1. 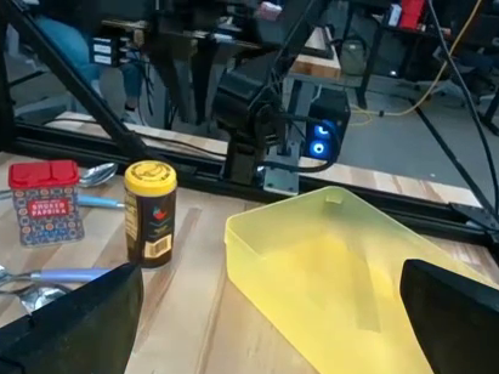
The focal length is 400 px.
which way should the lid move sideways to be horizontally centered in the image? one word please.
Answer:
right
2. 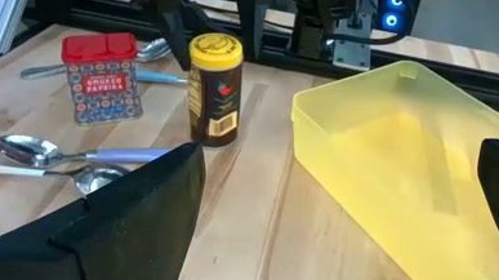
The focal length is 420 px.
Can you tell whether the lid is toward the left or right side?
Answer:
left
